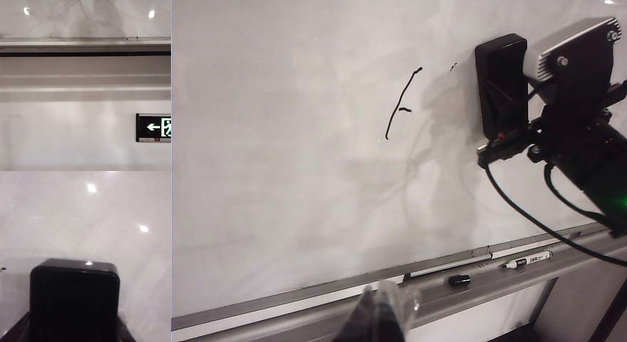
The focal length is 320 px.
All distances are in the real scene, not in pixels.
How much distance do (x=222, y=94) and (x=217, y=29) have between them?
0.050 metres

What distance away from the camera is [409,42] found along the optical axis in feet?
1.040

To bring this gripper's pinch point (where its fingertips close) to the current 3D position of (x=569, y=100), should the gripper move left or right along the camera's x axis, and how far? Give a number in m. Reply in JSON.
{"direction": "right", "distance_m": 0.146}

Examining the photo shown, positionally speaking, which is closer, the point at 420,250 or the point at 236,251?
the point at 236,251

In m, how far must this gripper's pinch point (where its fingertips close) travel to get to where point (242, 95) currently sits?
0.238

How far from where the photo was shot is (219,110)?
0.267 metres

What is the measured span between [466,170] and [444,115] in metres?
0.103

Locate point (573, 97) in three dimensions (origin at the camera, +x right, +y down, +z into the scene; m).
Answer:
(0.140, -0.062, 0.269)

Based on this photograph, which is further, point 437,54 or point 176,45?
point 437,54

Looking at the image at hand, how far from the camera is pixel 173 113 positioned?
252 mm

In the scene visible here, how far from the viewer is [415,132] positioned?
1.234ft

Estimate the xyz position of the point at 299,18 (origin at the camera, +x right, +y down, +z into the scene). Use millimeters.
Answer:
(-85, -123, 261)

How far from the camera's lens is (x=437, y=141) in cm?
40.0

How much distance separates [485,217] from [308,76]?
1.200 ft

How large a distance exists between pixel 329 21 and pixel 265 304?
32.3 centimetres

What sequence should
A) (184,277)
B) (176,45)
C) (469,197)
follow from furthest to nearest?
(469,197), (184,277), (176,45)

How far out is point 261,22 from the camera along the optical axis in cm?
25.0

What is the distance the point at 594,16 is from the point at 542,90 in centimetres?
23.2

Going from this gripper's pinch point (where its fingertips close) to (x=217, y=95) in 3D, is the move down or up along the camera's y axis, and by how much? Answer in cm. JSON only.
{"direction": "up", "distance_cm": 10.0}

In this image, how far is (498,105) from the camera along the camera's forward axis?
13.87 inches

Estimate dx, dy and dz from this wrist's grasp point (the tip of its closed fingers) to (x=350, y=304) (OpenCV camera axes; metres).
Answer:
(-0.066, 0.147, 0.356)

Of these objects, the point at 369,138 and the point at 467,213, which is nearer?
the point at 369,138

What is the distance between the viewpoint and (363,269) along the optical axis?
451 millimetres

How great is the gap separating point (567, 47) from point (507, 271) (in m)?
0.448

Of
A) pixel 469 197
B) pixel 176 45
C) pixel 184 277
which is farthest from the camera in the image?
pixel 469 197

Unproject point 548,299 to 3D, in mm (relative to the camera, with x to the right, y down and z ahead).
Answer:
(692, 614, 1571)

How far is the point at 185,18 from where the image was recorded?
0.745ft
